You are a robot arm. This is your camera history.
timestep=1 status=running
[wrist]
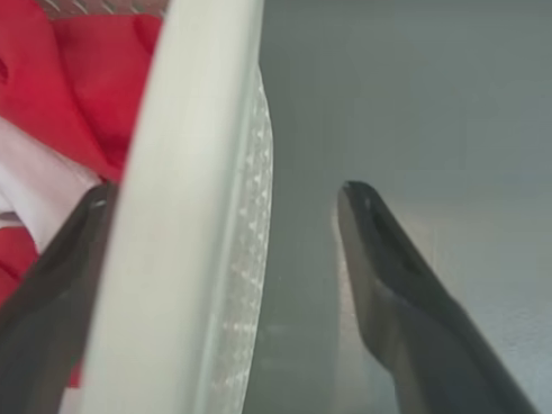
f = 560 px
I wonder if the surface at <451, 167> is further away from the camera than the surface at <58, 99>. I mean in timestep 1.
Yes
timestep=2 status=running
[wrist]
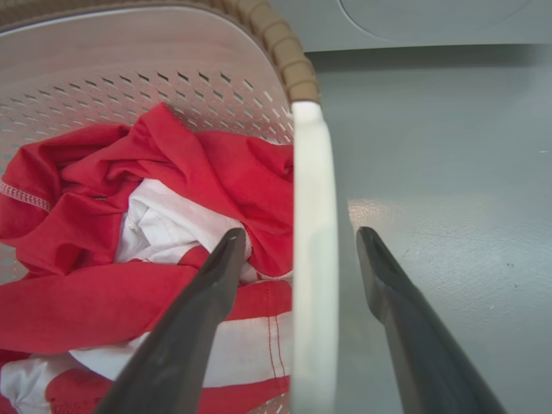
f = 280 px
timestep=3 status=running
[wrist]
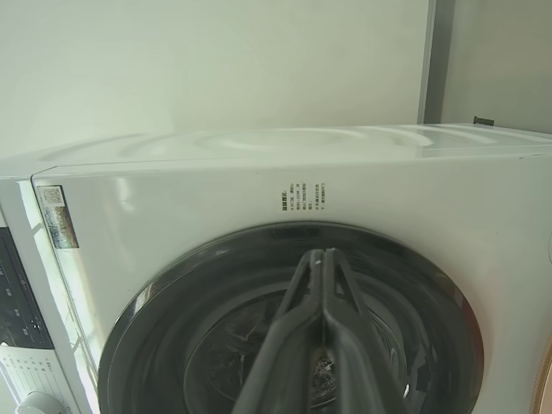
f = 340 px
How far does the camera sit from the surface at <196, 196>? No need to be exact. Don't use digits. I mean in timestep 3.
Thirty-nine centimetres
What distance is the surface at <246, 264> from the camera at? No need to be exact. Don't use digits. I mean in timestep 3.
Forty centimetres
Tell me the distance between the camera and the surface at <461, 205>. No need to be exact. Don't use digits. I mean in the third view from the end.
Twenty-one centimetres
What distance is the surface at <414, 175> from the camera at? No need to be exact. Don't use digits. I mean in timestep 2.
Twenty centimetres
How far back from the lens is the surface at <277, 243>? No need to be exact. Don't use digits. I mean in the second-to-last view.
Sixteen centimetres
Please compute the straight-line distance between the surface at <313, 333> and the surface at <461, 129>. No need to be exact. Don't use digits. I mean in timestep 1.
Nine centimetres
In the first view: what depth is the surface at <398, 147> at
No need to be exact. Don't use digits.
Twenty-two centimetres
